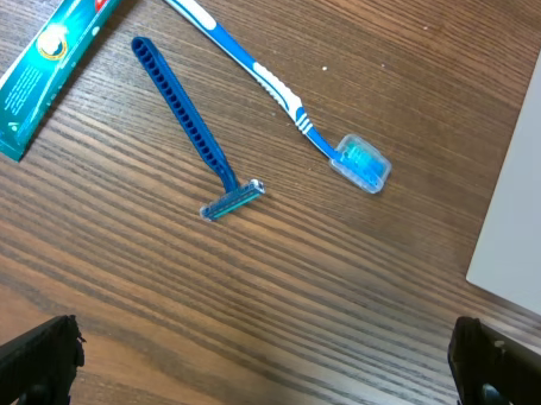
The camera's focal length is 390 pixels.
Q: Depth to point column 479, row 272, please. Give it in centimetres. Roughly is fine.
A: 25 cm
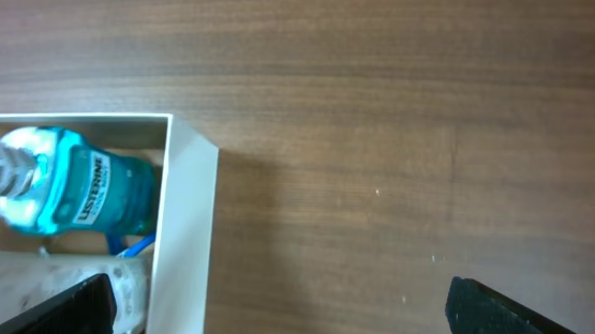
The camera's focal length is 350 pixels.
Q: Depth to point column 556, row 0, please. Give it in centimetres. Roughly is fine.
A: 35 cm
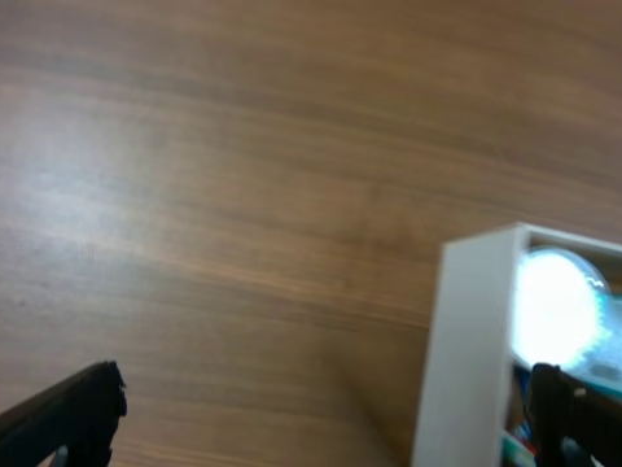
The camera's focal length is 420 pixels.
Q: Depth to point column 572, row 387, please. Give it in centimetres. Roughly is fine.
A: 8 cm
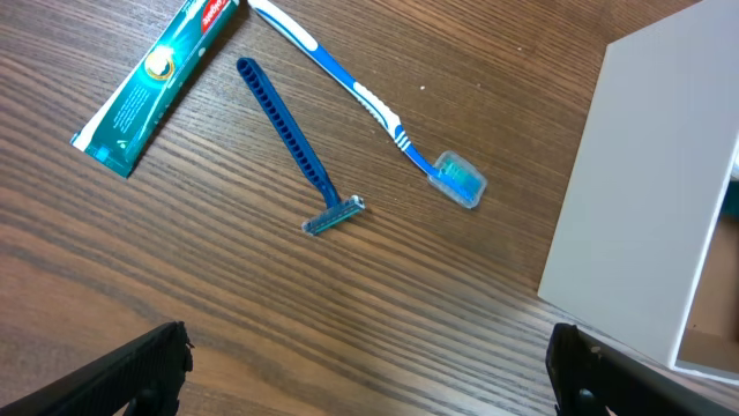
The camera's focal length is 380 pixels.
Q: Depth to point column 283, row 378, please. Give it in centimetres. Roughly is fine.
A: 25 cm
